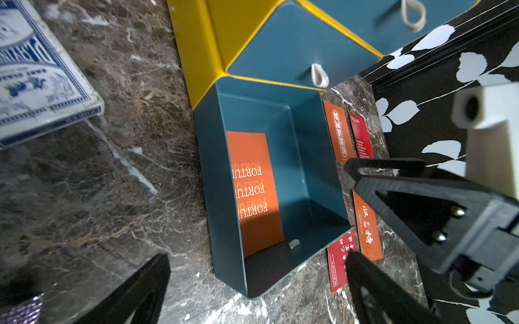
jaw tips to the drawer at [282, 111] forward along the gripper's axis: 23.5 cm.
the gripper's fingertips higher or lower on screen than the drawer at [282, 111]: Lower.
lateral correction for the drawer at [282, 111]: Right.
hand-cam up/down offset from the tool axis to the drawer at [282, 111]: Up 1.6 cm.
